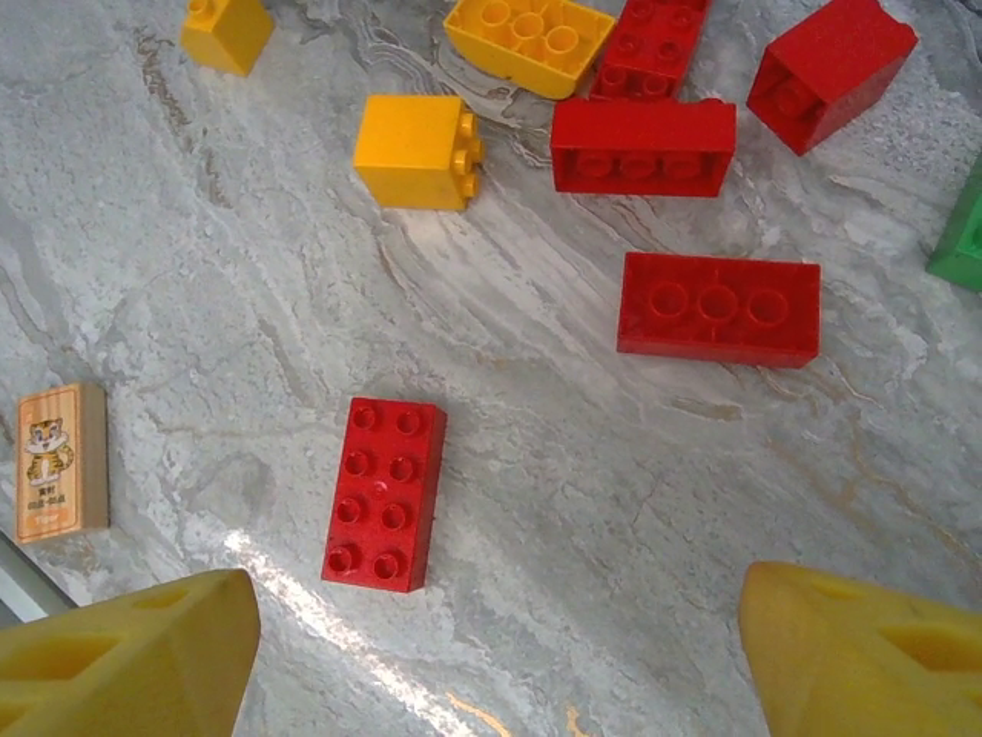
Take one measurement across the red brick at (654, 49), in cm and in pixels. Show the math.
Physical span ≈ 3.2 cm
Opposite edges: (611, 35), (690, 61)
Span in the image = √((690 − 611)² + (61 − 35)²) = 83 px
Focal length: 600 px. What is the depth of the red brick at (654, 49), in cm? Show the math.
Distance from the camera = focal length × physical span / span in the image = 600 × 3.2 / 83 = 23.1 cm
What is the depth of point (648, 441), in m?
0.214
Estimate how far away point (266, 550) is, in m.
0.228
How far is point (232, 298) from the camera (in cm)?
25.7
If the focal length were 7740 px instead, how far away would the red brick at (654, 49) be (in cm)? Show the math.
Distance from the camera = focal length × physical span / span in the image = 7740 × 3.2 / 83 = 298.4 cm
